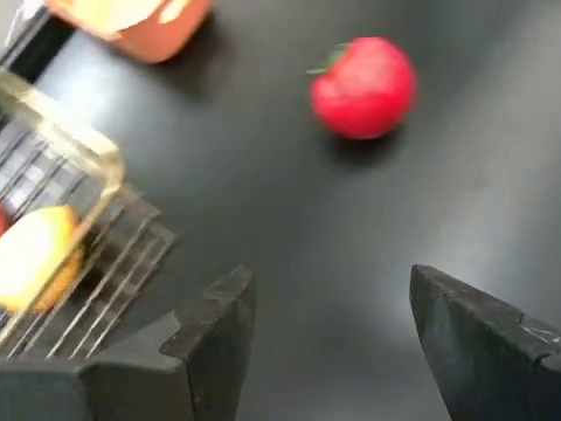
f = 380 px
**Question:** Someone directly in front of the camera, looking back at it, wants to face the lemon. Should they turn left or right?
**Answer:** right

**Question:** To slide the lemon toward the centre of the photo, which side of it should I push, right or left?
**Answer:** left

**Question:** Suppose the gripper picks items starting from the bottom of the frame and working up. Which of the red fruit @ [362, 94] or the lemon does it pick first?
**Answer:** the lemon

